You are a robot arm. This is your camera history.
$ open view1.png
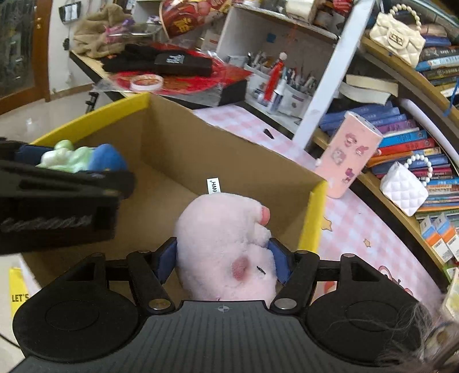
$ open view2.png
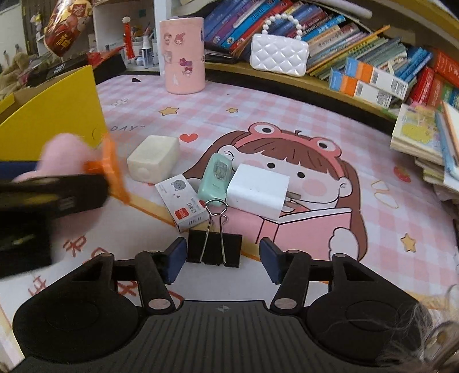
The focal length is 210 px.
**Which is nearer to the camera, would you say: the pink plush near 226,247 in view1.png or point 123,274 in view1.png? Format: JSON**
{"estimate": "point 123,274 in view1.png"}

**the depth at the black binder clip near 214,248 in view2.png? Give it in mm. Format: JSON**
{"estimate_mm": 159}

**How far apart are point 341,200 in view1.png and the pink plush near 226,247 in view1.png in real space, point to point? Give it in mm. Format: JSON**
{"estimate_mm": 388}

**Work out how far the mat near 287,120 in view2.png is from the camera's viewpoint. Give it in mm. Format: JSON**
{"estimate_mm": 334}

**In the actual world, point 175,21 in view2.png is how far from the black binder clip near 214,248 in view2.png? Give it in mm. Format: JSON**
{"estimate_mm": 389}

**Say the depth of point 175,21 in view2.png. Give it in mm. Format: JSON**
{"estimate_mm": 297}

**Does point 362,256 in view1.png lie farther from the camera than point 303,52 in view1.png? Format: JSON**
{"estimate": false}

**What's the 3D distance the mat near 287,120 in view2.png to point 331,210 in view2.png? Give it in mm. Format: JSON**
{"estimate_mm": 192}

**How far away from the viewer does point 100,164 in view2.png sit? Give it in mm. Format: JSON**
{"estimate_mm": 106}

